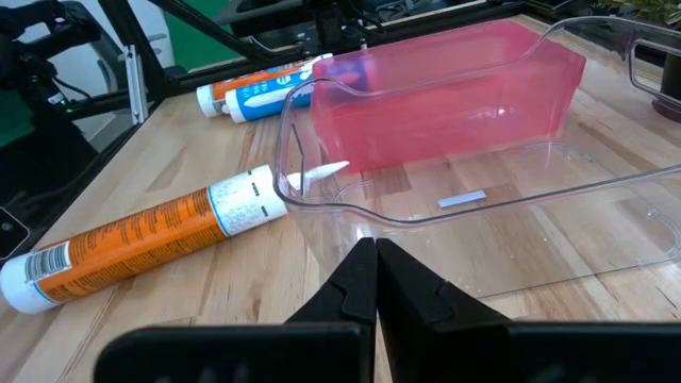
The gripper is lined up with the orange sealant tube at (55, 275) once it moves 8.9 inches left and 3.6 inches down.
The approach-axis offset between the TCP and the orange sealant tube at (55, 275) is 4.8 inches.
